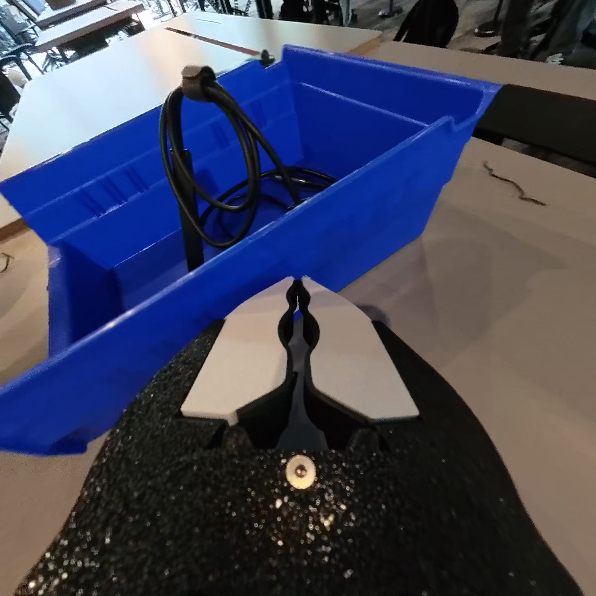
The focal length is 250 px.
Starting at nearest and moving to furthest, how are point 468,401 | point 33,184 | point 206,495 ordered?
point 206,495 → point 468,401 → point 33,184

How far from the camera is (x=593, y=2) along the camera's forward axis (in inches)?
46.27

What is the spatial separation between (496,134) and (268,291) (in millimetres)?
323

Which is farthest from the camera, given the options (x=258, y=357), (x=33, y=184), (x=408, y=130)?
(x=33, y=184)

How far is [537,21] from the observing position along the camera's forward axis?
1.58 meters

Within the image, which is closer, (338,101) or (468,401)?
(468,401)

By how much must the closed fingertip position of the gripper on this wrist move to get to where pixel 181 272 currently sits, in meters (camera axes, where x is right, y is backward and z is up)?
(-0.115, -0.102, 0.016)

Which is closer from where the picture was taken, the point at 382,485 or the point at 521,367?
the point at 382,485

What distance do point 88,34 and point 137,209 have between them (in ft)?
8.39

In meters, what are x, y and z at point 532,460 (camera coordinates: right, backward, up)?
(0.119, -0.127, -0.082)

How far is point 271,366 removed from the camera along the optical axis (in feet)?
0.25

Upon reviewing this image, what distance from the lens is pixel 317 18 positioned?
2.36 metres

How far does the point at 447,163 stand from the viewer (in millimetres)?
151

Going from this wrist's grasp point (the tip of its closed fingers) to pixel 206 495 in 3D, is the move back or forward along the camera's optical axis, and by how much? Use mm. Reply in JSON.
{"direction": "back", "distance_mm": 98}

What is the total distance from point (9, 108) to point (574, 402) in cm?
334.2

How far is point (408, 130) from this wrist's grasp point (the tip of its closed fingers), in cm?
13.9

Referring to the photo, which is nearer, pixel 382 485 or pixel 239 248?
pixel 382 485

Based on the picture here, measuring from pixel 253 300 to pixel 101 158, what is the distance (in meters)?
0.22

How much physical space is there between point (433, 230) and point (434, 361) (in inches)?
4.62

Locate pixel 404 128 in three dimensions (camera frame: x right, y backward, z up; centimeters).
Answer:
(7.6, -17.9, 12.2)

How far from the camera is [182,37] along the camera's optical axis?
2.765ft

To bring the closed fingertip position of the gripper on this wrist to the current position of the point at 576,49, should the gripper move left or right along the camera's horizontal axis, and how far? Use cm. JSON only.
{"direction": "right", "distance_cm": 172.8}

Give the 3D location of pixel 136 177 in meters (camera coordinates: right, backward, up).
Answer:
(-0.152, -0.235, 0.113)

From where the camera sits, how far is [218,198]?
0.27 m

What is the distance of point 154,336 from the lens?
0.12 m

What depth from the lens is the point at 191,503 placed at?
0.148ft

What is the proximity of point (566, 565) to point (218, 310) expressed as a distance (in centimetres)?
19.1
